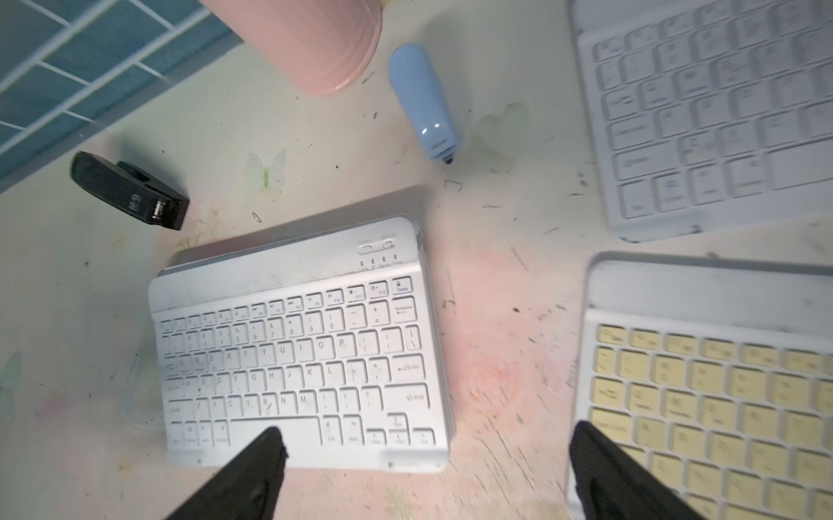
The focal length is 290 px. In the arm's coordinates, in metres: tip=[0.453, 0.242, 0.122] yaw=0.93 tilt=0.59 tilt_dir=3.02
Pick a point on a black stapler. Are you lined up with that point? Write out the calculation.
Black stapler: pixel (130, 191)
Spot straight below the gripper: (472, 356)
Error right in the image ≈ -0.291 m
Error up in the image ≈ 0.118 m
Image right, in the arm's axes = (cos(yaw), sin(yaw)) = (cos(0.93), sin(0.93)) = (0.598, 0.802)
Image up, in the arm's axes = (-sin(yaw), cos(yaw)) = (-0.802, 0.598)
Move = error right × image right + error up × image up = -0.291 × (0.598, 0.802) + 0.118 × (-0.802, 0.598) = (-0.269, -0.163) m
Target = tip + move = (0.453, 0.242) + (-0.269, -0.163) = (0.184, 0.079) m
Distance to move = √((-0.269)² + (-0.163)²) = 0.315 m
Lined up (within 0.02 m)? 0.315 ≥ 0.02, so no
